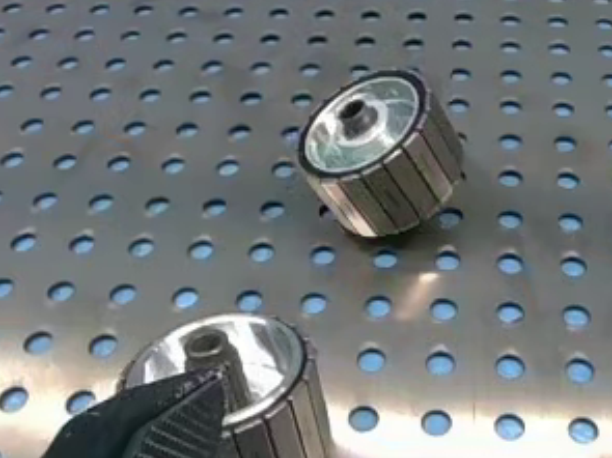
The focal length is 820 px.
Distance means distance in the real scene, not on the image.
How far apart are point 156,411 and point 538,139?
183mm

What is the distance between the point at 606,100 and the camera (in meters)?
0.250

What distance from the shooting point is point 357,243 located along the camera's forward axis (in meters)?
0.218

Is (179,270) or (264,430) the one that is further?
(179,270)

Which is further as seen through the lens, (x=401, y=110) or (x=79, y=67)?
(x=79, y=67)

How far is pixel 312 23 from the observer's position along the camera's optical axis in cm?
29.3

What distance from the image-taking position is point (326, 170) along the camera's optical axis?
0.675ft

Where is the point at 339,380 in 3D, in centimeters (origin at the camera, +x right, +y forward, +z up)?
(0.8, 18.8, -3.5)

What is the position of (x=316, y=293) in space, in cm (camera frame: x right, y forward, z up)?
(0.3, 20.7, -1.6)

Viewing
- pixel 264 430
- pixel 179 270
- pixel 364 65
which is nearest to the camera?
pixel 264 430

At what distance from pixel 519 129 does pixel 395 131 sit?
61mm

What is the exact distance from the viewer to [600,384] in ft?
0.593

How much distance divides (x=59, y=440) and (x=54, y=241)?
0.155 meters

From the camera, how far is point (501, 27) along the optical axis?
0.926ft

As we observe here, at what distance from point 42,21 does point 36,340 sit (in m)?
0.144

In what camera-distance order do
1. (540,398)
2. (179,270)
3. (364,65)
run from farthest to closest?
(364,65) > (179,270) > (540,398)

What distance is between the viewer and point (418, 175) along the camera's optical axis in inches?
7.97

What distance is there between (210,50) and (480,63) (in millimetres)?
90

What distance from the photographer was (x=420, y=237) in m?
0.217

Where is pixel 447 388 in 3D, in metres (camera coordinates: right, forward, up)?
(0.032, 0.184, -0.037)

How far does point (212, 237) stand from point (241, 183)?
0.071 feet

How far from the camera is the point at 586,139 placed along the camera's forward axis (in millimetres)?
239

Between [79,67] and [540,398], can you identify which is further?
[79,67]
